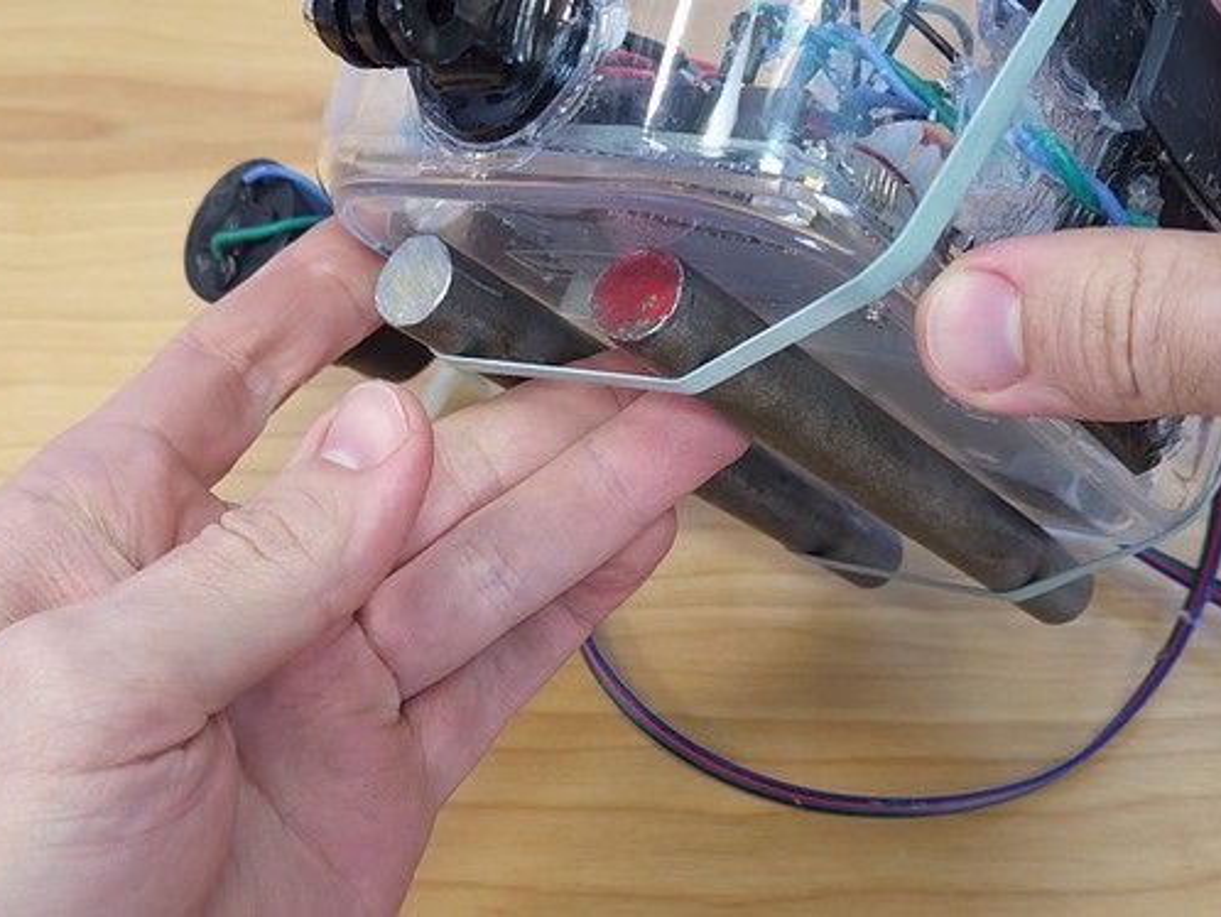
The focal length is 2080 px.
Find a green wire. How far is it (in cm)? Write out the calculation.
Pixel: (1077, 175)
Edge pixels: (1026, 128), (1156, 226)
Size in the image = √((1156 − 1026)² + (226 − 128)²) = 163 px
Actual size ≈ 2.6 cm
Distance from the camera = focal length × actual size ÷ size in the image = 2080 × 2.6 ÷ 163 = 33.2 cm
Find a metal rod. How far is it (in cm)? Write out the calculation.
Pixel: (543, 334)
Edge pixels: (391, 261), (896, 570)
Size in the image = √((896 − 391)² + (570 − 261)²) = 592 px
Actual size ≈ 10.0 cm
Distance from the camera = focal length × actual size ÷ size in the image = 2080 × 10.0 ÷ 592 = 35.1 cm
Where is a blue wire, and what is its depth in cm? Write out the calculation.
Pixel: (878, 64)
Edge pixels: (829, 23), (928, 114)
Size in the image = √((928 − 829)² + (114 − 23)²) = 134 px
Actual size ≈ 2.0 cm
Distance from the camera = focal length × actual size ÷ size in the image = 2080 × 2.0 ÷ 134 = 31.0 cm
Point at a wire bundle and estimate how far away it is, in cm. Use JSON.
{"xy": [1136, 700], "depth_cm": 42.6}
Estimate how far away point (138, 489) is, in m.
0.39
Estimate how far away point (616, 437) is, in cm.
37.4
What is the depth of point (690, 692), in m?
0.43
